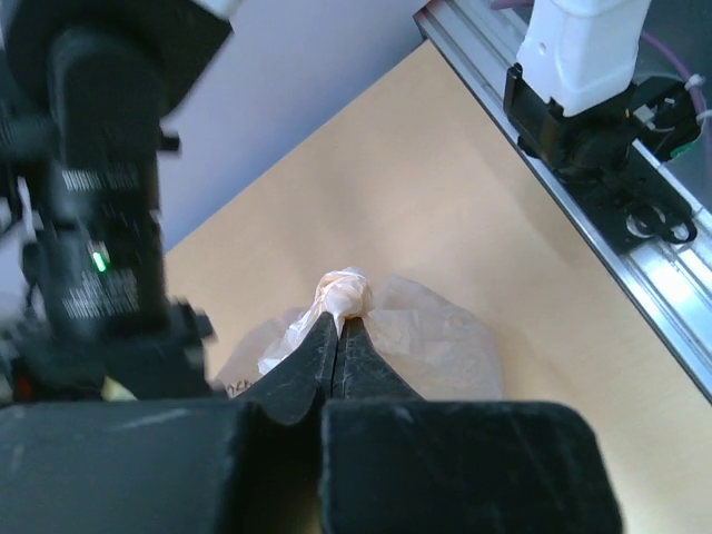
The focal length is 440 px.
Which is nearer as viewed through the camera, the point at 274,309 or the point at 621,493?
the point at 621,493

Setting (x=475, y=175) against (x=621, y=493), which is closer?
(x=621, y=493)

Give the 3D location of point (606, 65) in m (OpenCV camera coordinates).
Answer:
(0.156, -0.131, 0.271)

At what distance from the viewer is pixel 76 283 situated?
19.6cm

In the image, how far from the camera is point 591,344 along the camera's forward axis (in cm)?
39.0

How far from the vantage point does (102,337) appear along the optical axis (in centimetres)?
19.8

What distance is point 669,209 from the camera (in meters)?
0.378

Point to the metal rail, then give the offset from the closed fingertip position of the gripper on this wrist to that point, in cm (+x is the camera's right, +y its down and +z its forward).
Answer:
[668, 274], offset (27.5, -1.5, 22.6)

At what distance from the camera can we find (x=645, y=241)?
0.389 meters

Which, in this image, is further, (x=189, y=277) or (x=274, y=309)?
(x=189, y=277)

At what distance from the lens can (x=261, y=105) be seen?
58.1 cm

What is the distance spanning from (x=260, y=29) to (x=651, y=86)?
417mm

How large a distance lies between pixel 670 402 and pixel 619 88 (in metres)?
0.252

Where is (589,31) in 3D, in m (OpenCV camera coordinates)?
(0.132, -0.139, 0.247)

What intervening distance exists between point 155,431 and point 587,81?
32.4 centimetres

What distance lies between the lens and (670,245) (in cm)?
37.9

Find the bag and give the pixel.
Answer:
[347, 294]

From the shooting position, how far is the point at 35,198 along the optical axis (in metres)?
0.196

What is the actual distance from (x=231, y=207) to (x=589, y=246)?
487mm
